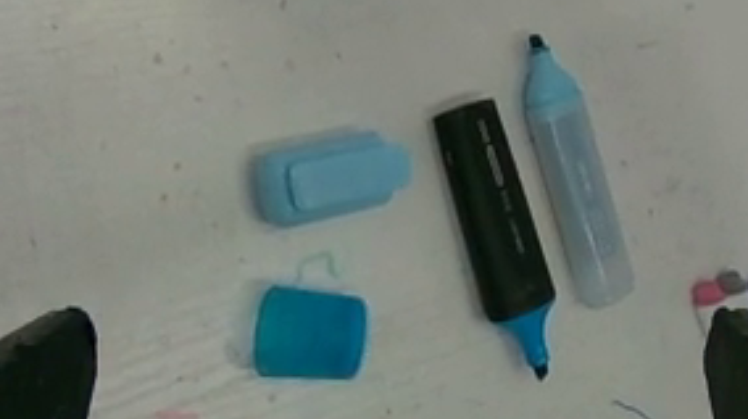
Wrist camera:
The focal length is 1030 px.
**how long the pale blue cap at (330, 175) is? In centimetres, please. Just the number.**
4.9

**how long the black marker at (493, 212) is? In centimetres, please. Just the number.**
10.1

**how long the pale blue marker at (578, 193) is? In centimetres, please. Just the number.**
10.2

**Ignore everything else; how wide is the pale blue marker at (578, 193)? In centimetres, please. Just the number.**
2.3

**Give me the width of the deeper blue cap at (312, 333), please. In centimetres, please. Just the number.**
3.4

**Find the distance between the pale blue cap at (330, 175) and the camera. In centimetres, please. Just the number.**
30.7

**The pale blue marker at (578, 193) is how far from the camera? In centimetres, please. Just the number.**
36.9

